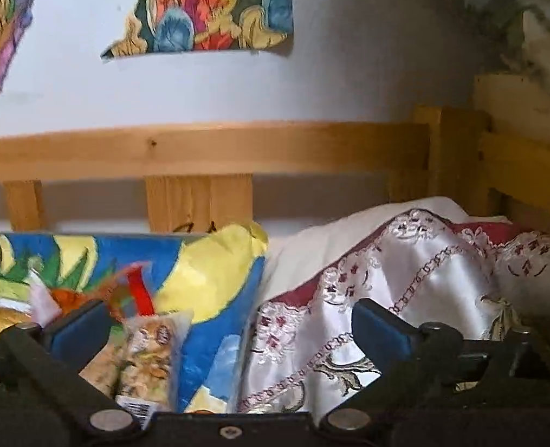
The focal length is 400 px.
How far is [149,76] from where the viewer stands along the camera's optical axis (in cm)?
45.7

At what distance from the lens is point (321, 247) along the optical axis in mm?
353

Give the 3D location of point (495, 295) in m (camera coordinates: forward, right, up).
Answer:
(0.203, 0.125, -0.041)

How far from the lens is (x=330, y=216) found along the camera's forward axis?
0.474 m

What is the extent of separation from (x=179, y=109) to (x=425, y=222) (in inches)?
12.80

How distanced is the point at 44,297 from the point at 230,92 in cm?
32.5

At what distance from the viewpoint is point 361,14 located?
45.0 centimetres

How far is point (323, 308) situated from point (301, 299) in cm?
2.7

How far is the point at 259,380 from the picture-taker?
0.868 ft

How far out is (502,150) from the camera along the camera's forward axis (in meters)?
0.365

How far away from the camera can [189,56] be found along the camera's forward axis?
0.454 metres

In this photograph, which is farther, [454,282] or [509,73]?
[509,73]

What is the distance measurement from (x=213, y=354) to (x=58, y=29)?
0.440 metres

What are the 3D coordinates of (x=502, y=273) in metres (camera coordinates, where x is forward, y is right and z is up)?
(0.259, 0.165, -0.037)

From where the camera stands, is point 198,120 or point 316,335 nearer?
point 316,335

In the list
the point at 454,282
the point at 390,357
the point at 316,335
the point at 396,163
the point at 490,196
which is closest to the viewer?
the point at 390,357

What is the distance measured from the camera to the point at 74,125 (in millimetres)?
465

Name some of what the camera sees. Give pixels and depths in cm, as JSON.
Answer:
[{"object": "orange-red packet", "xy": [132, 284], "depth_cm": 31.1}, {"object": "nut packet", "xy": [146, 355], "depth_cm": 25.5}, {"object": "tray", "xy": [226, 276], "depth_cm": 34.9}]
